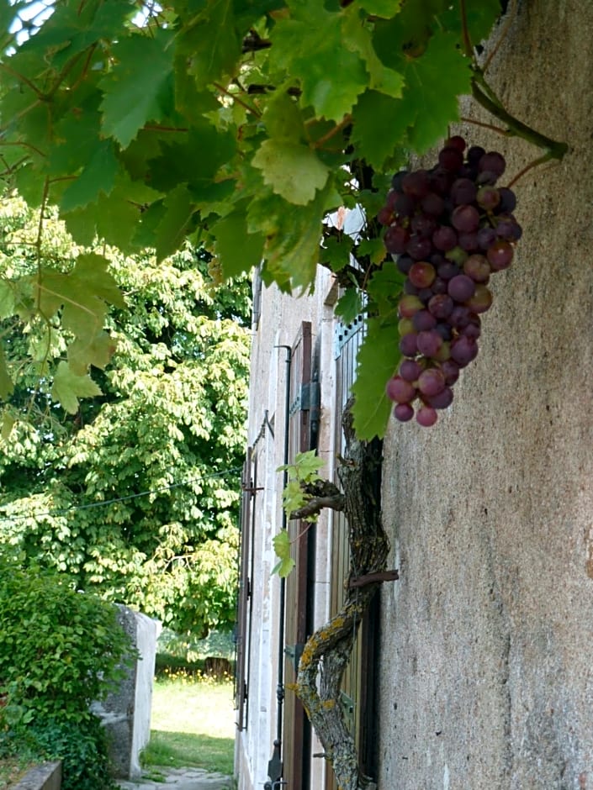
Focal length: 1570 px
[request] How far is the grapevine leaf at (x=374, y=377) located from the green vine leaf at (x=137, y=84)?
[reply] 28.2 cm
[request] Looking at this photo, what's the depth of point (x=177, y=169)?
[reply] 120.7 cm
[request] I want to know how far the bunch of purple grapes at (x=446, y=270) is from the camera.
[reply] 105.4 cm
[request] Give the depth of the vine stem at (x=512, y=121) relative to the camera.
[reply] 120.6 cm
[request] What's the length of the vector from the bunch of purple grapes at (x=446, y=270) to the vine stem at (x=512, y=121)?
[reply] 20.8 cm
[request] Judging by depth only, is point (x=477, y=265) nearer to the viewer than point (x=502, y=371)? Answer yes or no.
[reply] yes
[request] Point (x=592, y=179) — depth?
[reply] 116.0 cm
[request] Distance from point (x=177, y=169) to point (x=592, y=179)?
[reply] 31.4 cm
